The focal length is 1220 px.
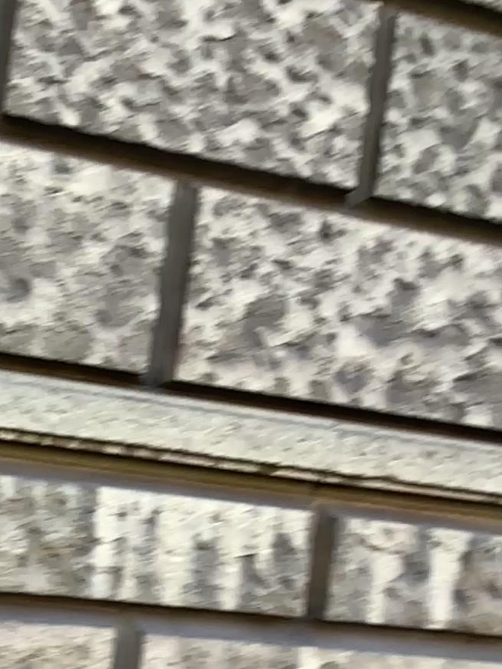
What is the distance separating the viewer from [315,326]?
287cm

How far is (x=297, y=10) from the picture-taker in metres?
2.90

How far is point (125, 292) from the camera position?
273cm

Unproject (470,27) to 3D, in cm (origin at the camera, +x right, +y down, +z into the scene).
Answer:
(54, -75, 305)

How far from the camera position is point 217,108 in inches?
111

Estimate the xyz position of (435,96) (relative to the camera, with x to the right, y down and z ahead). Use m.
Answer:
(0.45, -0.57, 3.00)

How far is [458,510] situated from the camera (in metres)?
2.98

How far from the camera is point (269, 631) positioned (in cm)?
279

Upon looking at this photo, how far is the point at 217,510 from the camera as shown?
276 centimetres

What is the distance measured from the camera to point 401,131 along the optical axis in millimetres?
2971

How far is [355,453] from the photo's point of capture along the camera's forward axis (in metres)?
2.87

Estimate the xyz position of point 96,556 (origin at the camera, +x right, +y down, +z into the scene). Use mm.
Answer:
(-339, 488, 2653)
